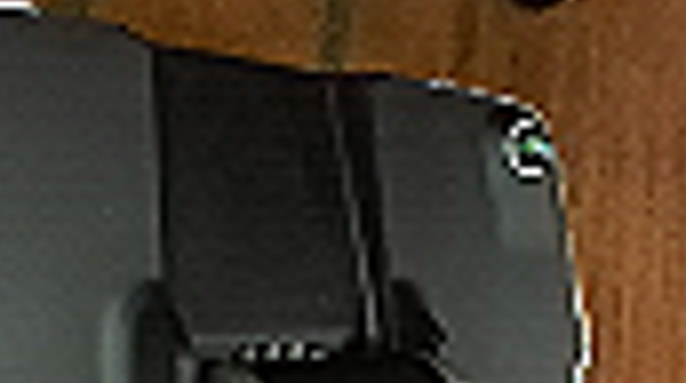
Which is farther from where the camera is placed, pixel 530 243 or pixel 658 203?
pixel 658 203

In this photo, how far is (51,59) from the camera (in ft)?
1.554

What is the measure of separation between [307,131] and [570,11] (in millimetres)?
782

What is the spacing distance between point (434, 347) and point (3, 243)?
1.083 feet

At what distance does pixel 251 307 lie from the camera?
1.757 feet

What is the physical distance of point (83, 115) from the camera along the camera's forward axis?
1.558 ft

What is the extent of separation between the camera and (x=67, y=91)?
0.474m

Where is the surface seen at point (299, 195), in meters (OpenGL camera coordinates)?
(-0.036, -0.004, -0.591)

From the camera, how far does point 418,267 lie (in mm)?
602

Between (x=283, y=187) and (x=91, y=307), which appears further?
(x=283, y=187)

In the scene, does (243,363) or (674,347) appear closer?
(243,363)

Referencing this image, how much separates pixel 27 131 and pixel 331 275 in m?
0.252

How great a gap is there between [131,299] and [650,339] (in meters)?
1.047

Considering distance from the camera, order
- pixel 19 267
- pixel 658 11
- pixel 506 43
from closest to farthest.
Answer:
pixel 19 267 < pixel 506 43 < pixel 658 11

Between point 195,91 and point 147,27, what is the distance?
0.925ft

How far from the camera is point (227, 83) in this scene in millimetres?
589

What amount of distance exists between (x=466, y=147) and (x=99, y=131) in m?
0.330

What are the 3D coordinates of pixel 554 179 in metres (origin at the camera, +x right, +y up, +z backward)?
(0.207, 0.011, -0.717)

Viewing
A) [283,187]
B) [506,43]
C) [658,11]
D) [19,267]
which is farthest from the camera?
[658,11]

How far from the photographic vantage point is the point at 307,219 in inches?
23.12

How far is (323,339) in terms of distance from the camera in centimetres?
56.1

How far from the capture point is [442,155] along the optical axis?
64.5 centimetres

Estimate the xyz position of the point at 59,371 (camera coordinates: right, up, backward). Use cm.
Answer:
(-17.0, -10.8, -42.4)
